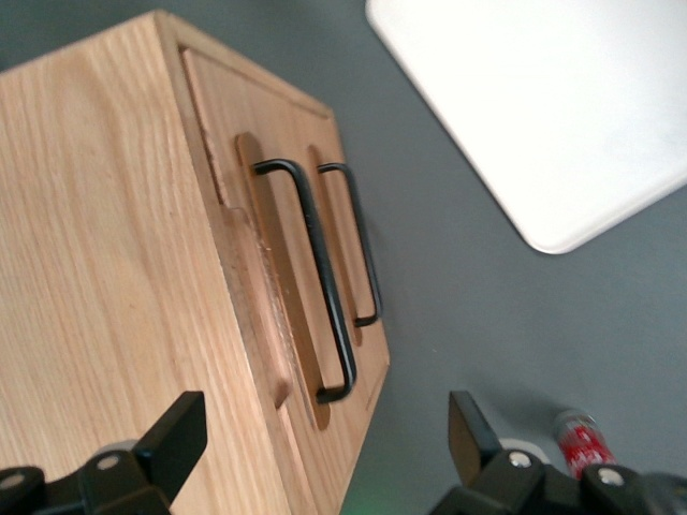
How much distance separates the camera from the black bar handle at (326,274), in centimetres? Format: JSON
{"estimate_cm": 26.2}
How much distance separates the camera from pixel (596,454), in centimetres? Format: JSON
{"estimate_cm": 46.1}
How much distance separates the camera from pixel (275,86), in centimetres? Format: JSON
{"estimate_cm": 34.5}
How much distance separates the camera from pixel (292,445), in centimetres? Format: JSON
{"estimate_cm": 24.2}
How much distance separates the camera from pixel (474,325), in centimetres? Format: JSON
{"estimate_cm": 53.9}
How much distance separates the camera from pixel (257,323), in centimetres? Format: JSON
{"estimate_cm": 23.4}
